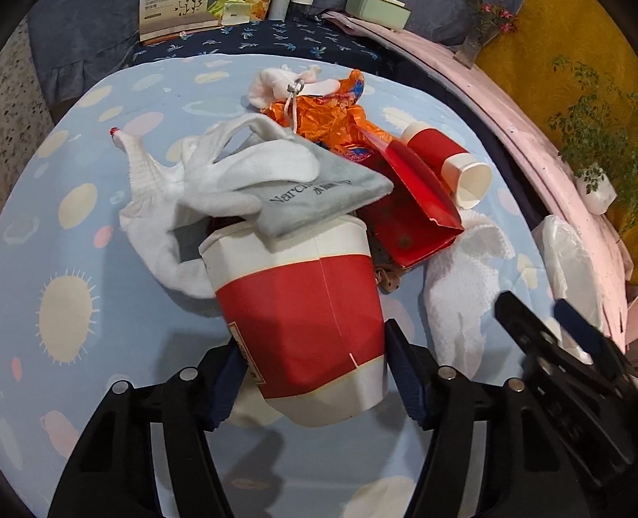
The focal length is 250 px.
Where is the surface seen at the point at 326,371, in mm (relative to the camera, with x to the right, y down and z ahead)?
(3, 42, 89)

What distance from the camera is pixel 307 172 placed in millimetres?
112

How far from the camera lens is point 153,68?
9.56 inches

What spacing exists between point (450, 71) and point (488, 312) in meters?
0.57

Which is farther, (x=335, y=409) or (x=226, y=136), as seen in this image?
(x=226, y=136)

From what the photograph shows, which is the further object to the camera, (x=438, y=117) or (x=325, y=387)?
(x=438, y=117)

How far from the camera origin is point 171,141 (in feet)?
0.58

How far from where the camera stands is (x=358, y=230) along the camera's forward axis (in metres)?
0.11

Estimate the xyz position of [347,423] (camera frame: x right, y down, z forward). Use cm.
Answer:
(1.6, 9.3, 12.0)

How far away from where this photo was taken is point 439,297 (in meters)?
0.15

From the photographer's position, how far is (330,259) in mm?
100

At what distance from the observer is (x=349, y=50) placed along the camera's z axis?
0.49 metres

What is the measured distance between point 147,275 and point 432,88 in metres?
0.79

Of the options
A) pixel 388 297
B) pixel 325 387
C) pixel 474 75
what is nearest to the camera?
pixel 325 387

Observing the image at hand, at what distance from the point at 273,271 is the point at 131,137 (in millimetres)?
115

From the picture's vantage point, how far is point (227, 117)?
20.1cm

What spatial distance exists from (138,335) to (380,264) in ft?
0.50

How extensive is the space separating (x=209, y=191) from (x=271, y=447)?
137 millimetres

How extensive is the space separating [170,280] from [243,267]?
36 millimetres

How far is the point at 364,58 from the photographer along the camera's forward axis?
52.5 cm

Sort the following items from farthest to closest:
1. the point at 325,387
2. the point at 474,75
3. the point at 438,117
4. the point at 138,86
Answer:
the point at 474,75 > the point at 438,117 > the point at 138,86 > the point at 325,387

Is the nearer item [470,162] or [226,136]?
[226,136]

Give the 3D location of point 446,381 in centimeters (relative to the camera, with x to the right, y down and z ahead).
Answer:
(4.2, 4.0, 6.9)
